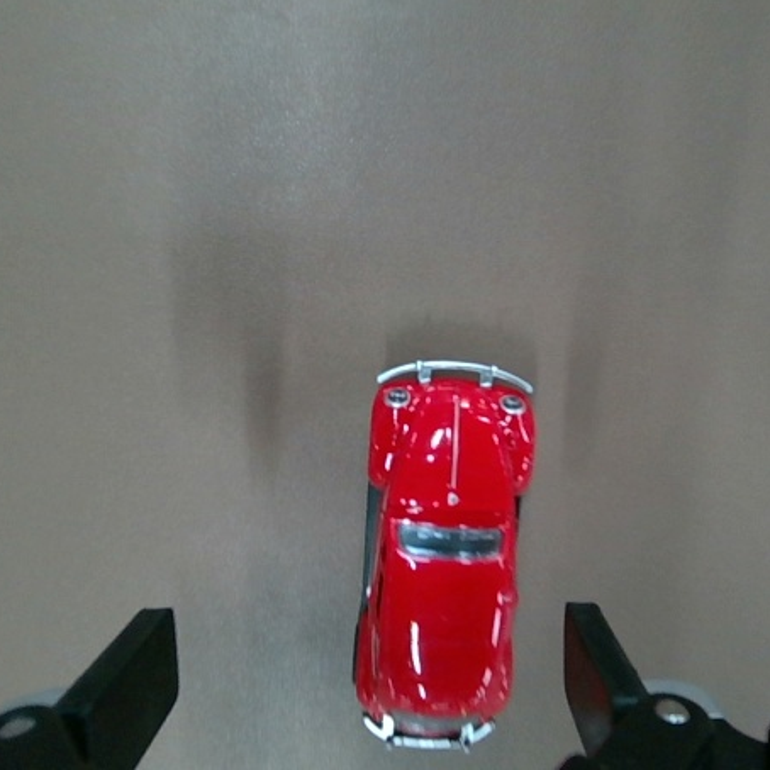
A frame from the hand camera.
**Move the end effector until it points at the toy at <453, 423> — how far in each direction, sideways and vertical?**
Adjust 20 millimetres right and 48 millimetres up.

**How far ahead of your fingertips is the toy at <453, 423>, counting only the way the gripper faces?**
7 millimetres along the approach axis.

